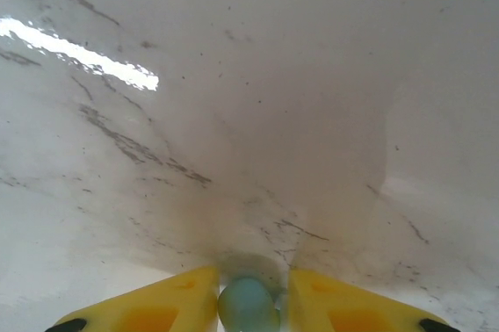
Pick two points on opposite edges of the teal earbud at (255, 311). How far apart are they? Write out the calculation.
True size ≈ 1.4 cm
Edge pixels: (224, 327), (273, 302)
Size in pixels = √((273 - 224)² + (327 - 302)²) = 55 px
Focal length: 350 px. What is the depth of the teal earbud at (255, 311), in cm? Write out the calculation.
Distance = focal length · true size / size in pixels = 350 · 1.4 / 55 = 8.9 cm
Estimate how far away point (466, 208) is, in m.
0.076
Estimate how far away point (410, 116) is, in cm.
6.3
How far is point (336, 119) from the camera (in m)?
0.065
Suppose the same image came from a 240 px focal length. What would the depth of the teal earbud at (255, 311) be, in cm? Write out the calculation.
Distance = focal length · true size / size in pixels = 240 · 1.4 / 55 = 6.1 cm
